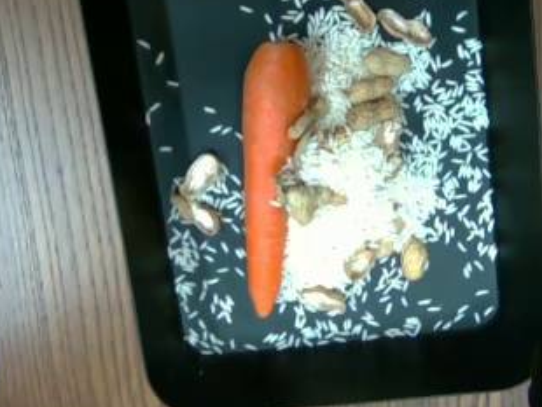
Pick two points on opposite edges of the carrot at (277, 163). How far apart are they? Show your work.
Physical span ≈ 12.6 cm
Opposite edges: (277, 44), (277, 297)
Apparent span = 297 - 44 = 253 px
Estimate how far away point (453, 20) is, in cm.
27.0
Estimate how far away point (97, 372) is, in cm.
31.3
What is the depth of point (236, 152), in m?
0.286
